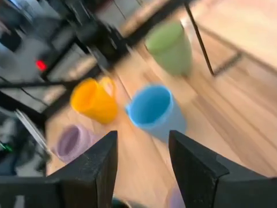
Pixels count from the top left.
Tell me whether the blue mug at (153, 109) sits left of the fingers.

no

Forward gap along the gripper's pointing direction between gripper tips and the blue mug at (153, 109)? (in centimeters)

27.4 centimeters

